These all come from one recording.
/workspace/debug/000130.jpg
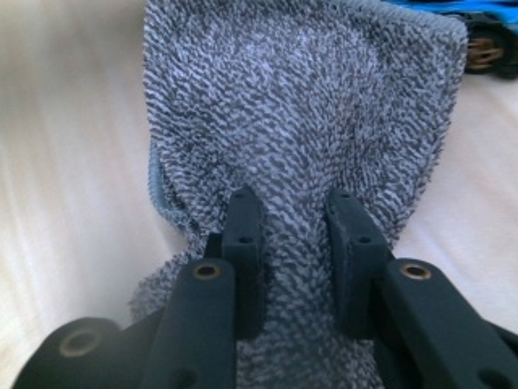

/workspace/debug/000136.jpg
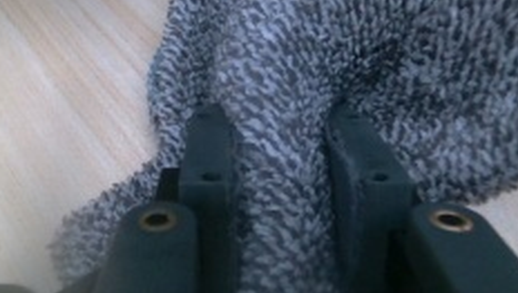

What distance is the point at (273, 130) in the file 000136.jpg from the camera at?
9 cm
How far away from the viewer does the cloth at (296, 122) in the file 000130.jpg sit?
10 cm
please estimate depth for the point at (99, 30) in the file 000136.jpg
14 cm
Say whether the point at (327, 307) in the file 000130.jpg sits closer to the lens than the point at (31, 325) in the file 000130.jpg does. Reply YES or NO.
YES
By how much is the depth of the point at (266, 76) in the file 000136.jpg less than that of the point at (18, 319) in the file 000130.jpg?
5 cm
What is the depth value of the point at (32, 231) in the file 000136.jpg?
13 cm
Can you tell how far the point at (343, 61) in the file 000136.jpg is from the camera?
10 cm
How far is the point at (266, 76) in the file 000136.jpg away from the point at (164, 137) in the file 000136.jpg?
3 cm
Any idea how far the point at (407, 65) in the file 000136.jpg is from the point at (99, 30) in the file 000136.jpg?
9 cm
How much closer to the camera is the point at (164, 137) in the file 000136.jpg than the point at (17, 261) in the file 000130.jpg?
4 cm
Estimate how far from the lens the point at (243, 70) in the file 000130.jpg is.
11 cm
